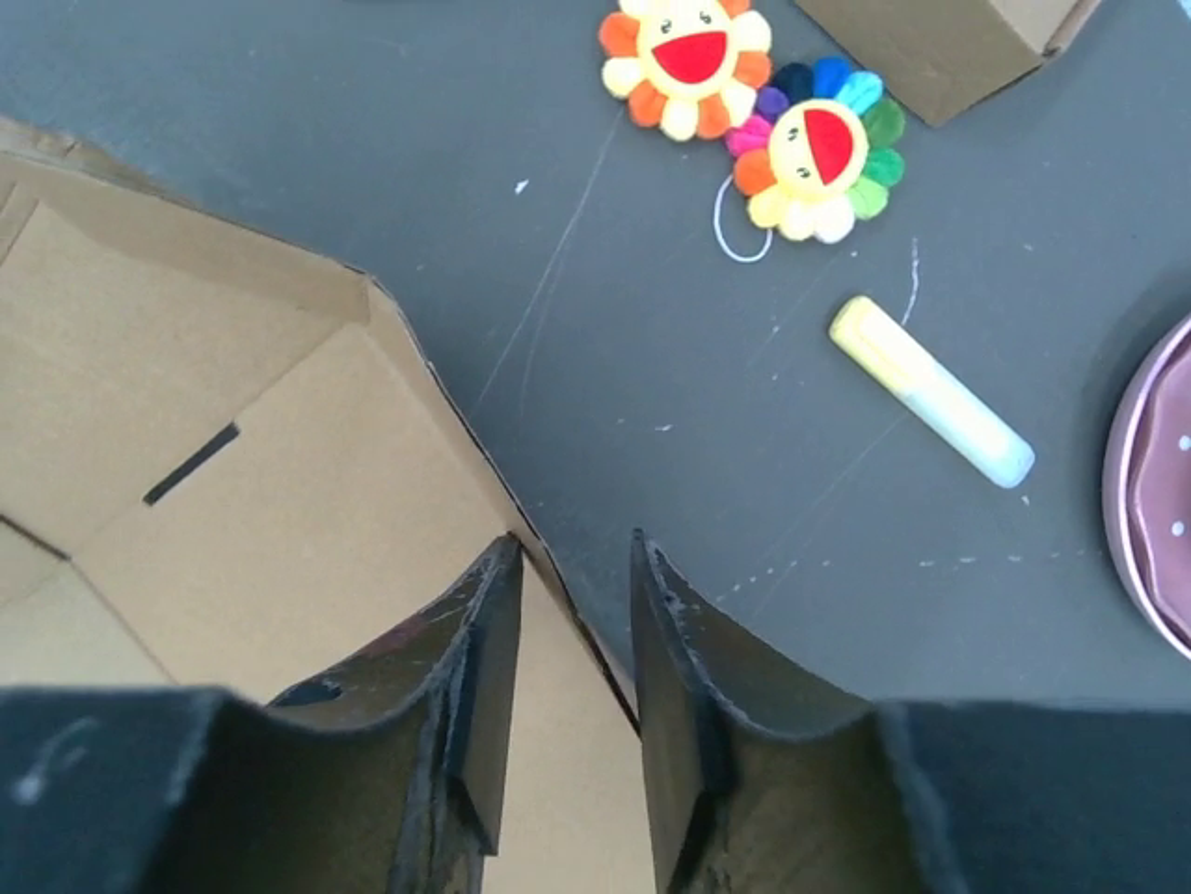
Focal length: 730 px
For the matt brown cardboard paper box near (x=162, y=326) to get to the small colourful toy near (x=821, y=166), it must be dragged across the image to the right.
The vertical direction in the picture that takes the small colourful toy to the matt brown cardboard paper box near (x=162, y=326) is down.
